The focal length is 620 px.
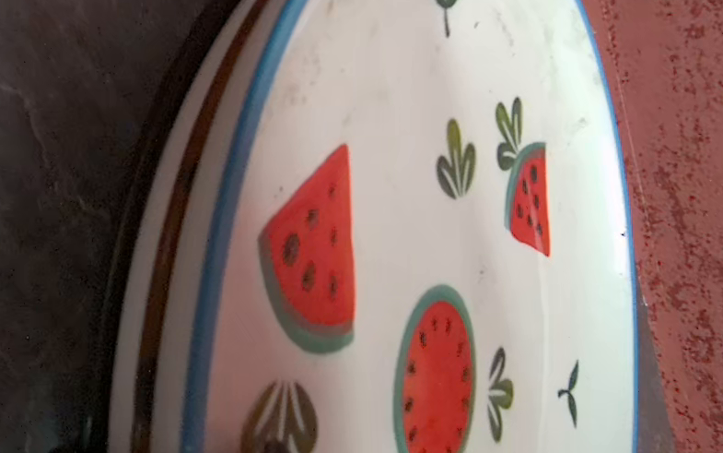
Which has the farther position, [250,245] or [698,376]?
[698,376]

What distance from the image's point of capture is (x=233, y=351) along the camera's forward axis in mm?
101

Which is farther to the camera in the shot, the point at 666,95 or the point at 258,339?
the point at 666,95

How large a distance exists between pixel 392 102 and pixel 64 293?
0.084 m

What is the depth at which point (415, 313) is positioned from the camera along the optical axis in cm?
16.1

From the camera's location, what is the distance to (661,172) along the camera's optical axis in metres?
0.414

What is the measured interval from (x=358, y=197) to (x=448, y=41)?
0.182 ft

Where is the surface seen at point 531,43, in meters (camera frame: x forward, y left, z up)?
(0.205, -0.048, 0.052)

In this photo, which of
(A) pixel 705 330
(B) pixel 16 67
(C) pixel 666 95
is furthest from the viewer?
(A) pixel 705 330

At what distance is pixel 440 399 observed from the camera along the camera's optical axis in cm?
17.0

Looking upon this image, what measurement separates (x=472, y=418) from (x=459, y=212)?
0.049 metres

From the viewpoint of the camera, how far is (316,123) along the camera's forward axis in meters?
0.124

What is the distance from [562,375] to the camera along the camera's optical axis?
22.9 centimetres

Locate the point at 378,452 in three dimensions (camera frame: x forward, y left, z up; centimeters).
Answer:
(14.4, -0.1, -4.3)

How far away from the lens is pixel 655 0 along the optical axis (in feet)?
1.216

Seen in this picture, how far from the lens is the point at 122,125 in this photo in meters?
0.120

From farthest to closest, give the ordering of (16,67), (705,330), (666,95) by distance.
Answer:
1. (705,330)
2. (666,95)
3. (16,67)

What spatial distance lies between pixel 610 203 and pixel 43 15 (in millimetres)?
203

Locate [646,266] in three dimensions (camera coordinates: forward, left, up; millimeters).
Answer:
(446, -158, -17)

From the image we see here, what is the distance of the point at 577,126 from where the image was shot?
23.1 cm

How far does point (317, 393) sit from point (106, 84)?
0.226 ft

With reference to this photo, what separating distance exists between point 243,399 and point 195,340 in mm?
29

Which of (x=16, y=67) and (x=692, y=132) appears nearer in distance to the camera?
(x=16, y=67)
